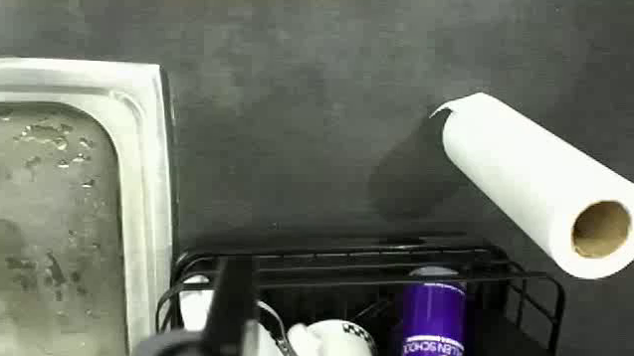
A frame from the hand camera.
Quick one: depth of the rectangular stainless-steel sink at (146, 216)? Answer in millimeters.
596 mm

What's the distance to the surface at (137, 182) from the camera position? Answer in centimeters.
58.7 cm

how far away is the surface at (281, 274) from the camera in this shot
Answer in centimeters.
60.5 cm

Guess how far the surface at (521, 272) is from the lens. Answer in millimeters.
570 mm

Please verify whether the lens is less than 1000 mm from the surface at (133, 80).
yes

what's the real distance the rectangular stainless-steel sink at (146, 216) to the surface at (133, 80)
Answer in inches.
4.4 in

